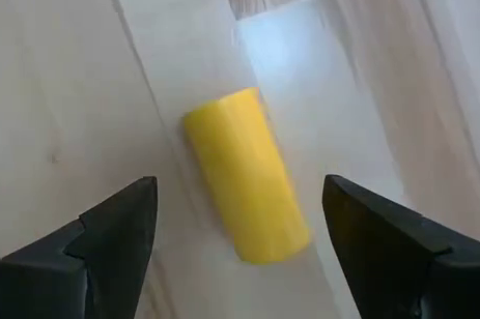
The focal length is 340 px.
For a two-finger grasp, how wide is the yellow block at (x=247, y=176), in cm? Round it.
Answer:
3 cm.
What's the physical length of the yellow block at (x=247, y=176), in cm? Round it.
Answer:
6 cm.
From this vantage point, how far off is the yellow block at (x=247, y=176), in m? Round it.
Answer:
0.12 m.
